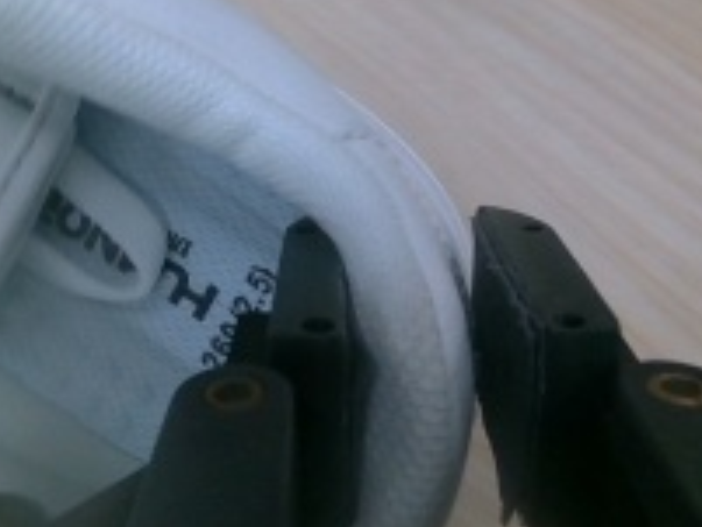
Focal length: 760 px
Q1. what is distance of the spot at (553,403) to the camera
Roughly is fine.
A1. 3 inches.

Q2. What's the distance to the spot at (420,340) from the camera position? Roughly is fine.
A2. 4 inches.

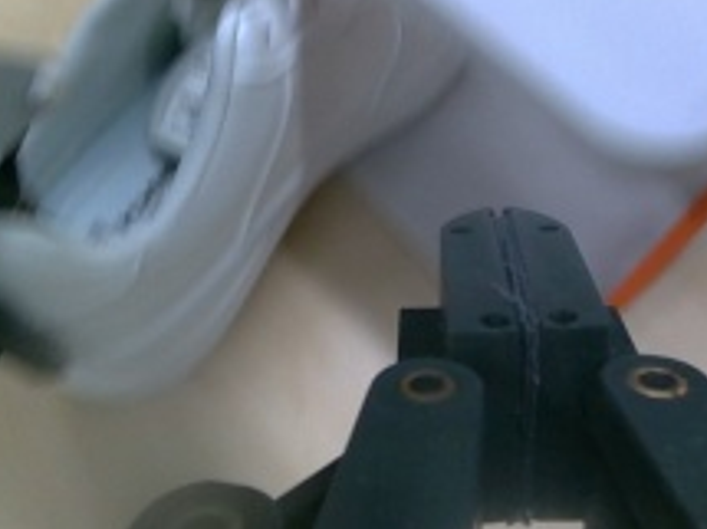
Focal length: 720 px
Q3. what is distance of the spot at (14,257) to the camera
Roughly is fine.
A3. 8 inches.

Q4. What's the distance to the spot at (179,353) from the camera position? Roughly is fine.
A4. 11 inches.

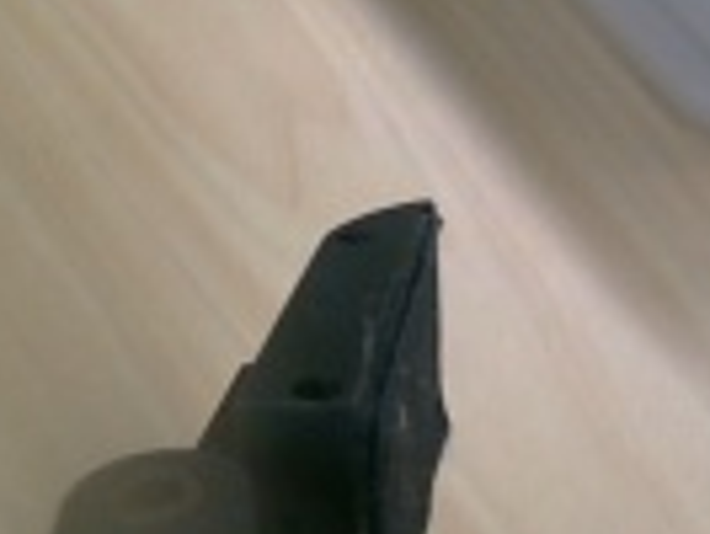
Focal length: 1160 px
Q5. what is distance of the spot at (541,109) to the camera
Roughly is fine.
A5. 10 inches.

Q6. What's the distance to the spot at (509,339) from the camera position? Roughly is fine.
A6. 10 inches.

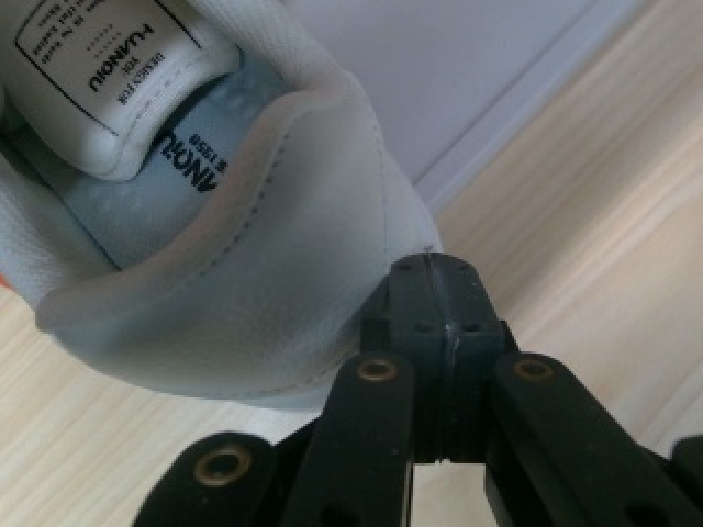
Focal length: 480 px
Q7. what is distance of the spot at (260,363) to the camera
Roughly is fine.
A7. 4 inches.

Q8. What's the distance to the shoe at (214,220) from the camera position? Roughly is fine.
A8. 3 inches.

